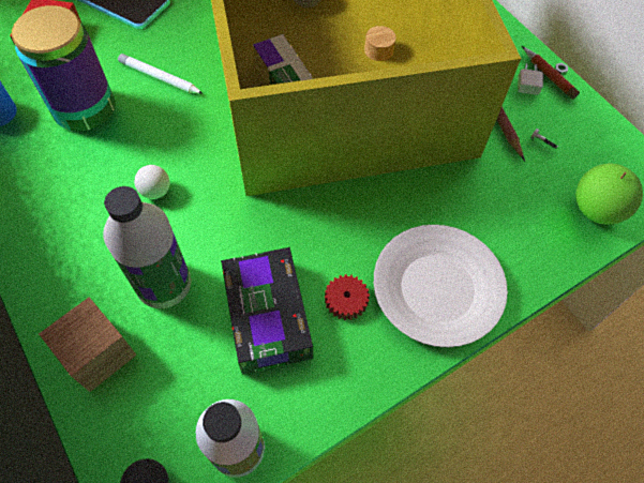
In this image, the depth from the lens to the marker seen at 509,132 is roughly 31 inches.
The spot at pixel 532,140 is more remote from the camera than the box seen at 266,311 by 6 inches.
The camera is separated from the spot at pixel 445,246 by 28 inches.
